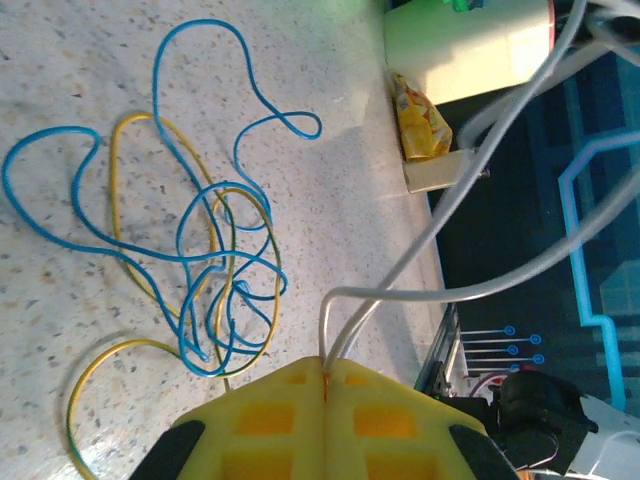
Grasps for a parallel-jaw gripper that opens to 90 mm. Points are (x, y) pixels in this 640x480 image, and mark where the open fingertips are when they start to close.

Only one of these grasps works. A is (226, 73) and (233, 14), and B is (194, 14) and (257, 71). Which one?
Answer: A

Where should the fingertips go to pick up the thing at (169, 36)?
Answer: [[216, 6], [224, 55]]

